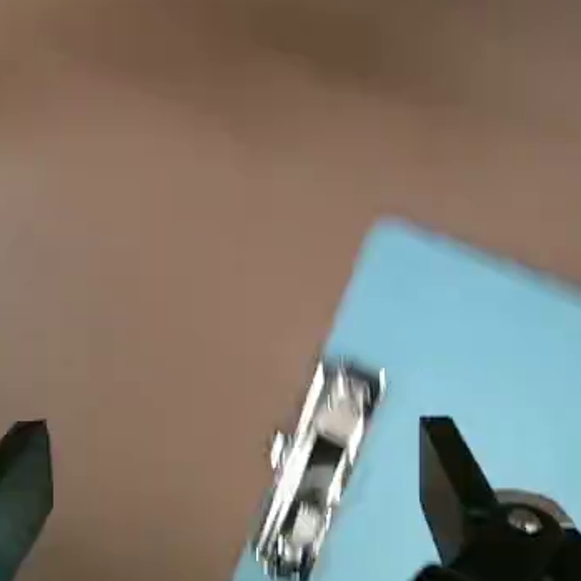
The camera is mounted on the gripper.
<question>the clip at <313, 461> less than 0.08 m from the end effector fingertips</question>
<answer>no</answer>
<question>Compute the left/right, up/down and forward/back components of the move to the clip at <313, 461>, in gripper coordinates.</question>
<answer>right by 0.025 m / down by 0.074 m / forward by 0.116 m</answer>
